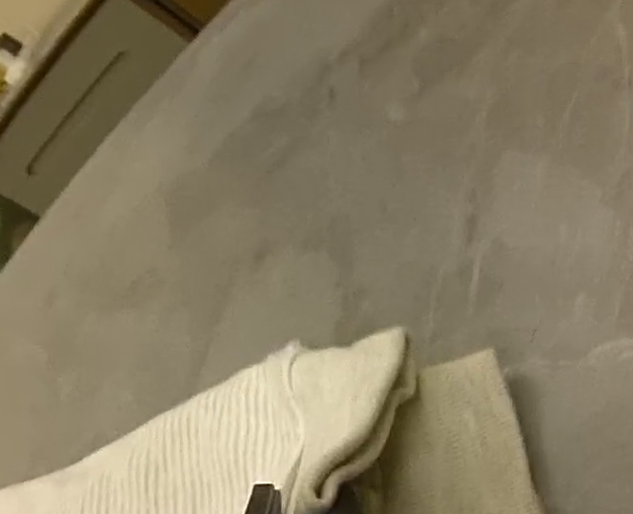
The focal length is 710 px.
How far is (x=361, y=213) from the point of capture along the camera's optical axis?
0.913ft

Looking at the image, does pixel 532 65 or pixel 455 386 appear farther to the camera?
pixel 532 65

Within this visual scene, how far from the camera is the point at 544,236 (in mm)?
205

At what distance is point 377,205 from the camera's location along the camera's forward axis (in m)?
0.27

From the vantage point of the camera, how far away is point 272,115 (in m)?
0.38

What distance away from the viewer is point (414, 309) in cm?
23.1

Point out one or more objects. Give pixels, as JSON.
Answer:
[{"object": "white ribbed garment", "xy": [189, 447]}]

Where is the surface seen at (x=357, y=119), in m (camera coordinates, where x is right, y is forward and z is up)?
(0.018, 0.317, 0.062)

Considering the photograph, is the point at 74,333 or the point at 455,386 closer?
the point at 455,386

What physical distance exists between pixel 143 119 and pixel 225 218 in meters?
0.23

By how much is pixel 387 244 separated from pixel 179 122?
277mm

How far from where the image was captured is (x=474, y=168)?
0.797 feet

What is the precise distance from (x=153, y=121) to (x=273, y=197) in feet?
0.78

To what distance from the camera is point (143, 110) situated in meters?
0.57

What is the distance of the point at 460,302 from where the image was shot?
0.713 ft

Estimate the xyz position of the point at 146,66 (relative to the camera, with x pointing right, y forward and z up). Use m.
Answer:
(-0.352, 1.443, 0.408)

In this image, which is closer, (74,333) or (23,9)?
(74,333)

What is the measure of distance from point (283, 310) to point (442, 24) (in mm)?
145
